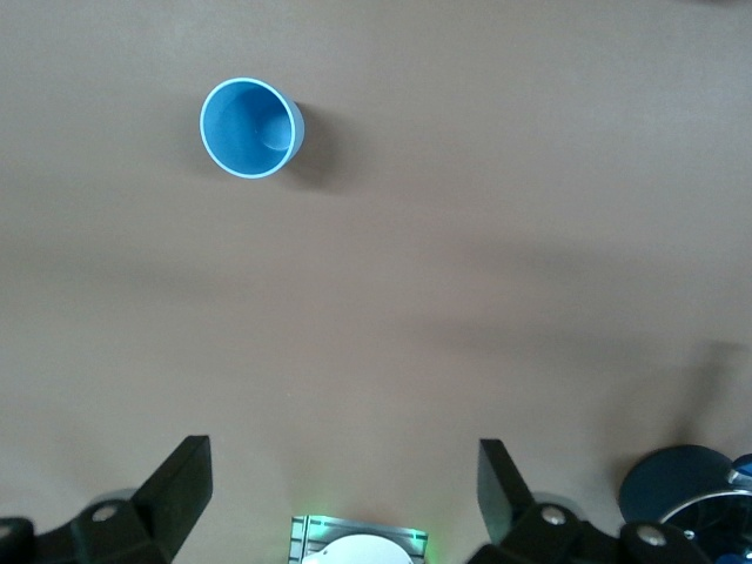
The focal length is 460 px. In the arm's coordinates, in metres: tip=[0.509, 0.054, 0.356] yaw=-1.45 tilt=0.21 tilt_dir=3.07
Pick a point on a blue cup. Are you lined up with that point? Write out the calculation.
Blue cup: pixel (252, 123)
Going straight down, the gripper lands at: (378, 236)
Error right in the image ≈ -0.127 m
Error up in the image ≈ 0.119 m
Image right, in the arm's axes = (cos(yaw), sin(yaw)) = (cos(-1.45), sin(-1.45)) = (0.121, -0.993)
Image up, in the arm's axes = (-sin(yaw), cos(yaw)) = (0.993, 0.121)
Move = error right × image right + error up × image up = -0.127 × (0.121, -0.993) + 0.119 × (0.993, 0.121) = (0.103, 0.141) m
Goal = tip + move = (0.509, 0.054) + (0.103, 0.141) = (0.612, 0.195) m
Length of the move = √(0.103² + 0.141²) = 0.175 m
Lined up (within 0.02 m)? 0.175 ≥ 0.02, so no
